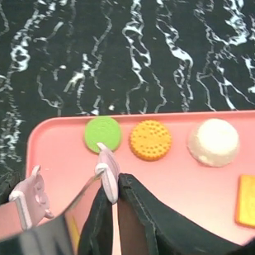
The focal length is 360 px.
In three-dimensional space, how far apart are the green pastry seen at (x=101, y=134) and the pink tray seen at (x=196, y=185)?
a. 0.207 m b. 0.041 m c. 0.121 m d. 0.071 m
c
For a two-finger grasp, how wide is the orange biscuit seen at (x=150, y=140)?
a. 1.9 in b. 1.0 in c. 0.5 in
a
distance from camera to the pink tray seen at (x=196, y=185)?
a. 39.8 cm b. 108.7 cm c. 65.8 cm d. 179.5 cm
a
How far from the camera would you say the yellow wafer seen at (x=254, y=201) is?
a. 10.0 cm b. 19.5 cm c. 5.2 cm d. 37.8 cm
d
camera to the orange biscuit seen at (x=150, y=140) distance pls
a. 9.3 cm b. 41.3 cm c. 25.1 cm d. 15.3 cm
b
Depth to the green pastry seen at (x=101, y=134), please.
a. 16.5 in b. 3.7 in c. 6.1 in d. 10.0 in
a
